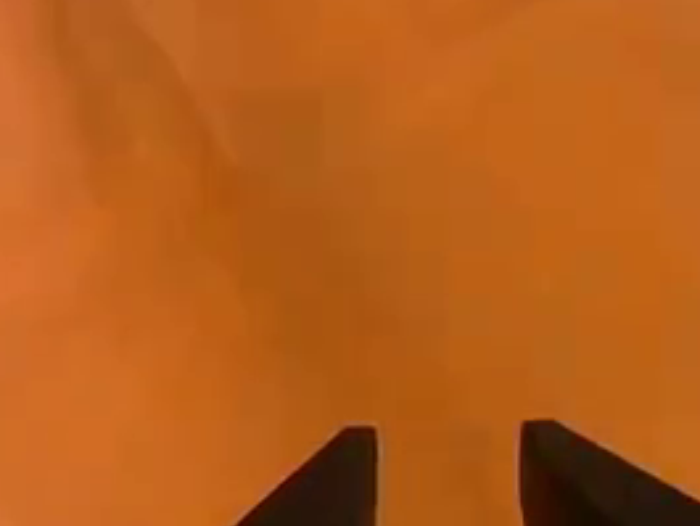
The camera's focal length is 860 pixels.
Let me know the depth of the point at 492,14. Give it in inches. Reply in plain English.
Seen from the camera, the point at 492,14 lies at a depth of 5.8 in.

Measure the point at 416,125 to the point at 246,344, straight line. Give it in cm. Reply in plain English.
The direct distance between the point at 416,125 and the point at 246,344 works out to 5.0 cm.

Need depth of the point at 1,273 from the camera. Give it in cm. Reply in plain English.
Along the camera's viewing axis, the point at 1,273 is 15.9 cm out.

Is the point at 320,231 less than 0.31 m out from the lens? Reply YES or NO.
YES.

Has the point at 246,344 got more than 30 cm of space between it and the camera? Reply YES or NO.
NO.

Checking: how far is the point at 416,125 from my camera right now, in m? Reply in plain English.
The distance from the camera to the point at 416,125 is 0.151 m.

